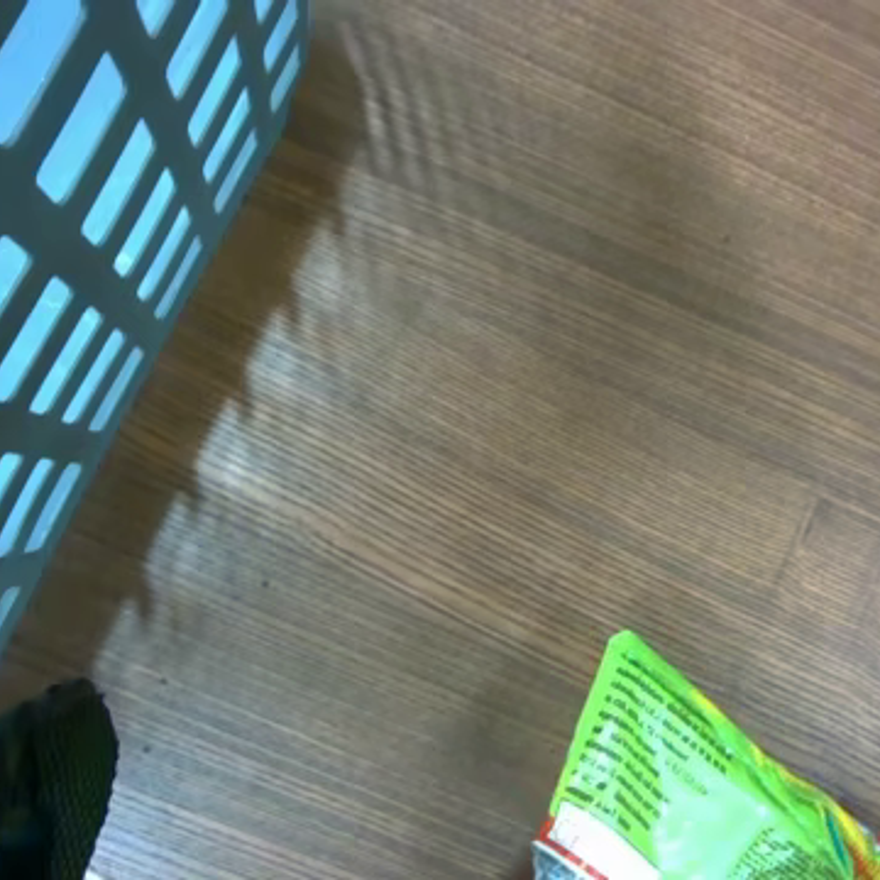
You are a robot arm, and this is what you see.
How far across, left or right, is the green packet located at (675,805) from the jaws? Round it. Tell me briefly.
Roughly 0.05 m right.
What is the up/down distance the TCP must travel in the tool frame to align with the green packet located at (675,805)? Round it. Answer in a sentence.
The green packet located at (675,805) is 0.14 m down.
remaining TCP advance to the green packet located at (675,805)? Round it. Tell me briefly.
Approx. 0.10 m.
